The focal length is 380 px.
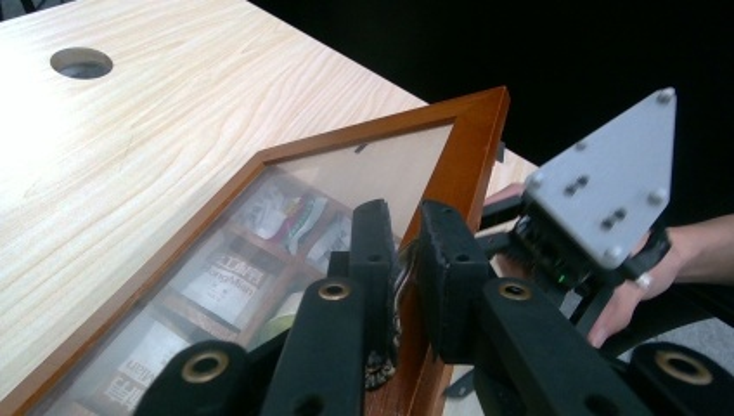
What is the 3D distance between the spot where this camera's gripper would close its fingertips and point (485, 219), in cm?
14.1

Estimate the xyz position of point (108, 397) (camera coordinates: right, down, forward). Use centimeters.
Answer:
(-13.2, 9.8, 19.0)

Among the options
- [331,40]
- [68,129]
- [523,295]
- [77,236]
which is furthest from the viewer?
[331,40]

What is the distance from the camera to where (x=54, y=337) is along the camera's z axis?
0.230 m

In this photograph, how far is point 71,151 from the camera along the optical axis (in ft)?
1.008

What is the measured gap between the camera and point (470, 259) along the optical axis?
0.079 metres

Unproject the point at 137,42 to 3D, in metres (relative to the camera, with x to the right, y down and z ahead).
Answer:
(-0.253, -0.183, 0.413)

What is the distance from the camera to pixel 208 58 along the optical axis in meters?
0.439

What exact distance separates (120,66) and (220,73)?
0.098 m

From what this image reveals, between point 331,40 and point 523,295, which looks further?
point 331,40

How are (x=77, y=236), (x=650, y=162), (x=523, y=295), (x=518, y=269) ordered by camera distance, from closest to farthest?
(x=523, y=295) → (x=650, y=162) → (x=518, y=269) → (x=77, y=236)

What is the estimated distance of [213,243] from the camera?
254 mm

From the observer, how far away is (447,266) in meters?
0.078

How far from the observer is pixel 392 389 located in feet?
0.287

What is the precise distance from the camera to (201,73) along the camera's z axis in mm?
418

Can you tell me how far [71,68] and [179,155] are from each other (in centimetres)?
14.9

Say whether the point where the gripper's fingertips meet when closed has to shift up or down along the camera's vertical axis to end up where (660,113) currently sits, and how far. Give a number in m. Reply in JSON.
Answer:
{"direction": "up", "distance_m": 0.050}

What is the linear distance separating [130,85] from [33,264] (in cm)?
20.1

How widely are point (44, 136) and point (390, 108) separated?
36.8 cm

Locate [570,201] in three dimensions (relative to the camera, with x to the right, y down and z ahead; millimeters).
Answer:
(94, -2, 172)

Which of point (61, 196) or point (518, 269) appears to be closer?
point (518, 269)

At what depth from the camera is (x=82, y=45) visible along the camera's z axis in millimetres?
381

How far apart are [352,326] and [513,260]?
0.205 m

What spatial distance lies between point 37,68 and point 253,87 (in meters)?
0.196

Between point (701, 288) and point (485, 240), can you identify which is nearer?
point (485, 240)

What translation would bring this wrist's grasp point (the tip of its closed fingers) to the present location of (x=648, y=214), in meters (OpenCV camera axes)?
(0.112, -0.004, 0.048)

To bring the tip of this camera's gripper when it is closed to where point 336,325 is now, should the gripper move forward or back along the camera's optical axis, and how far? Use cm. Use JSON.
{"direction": "back", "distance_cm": 4.9}
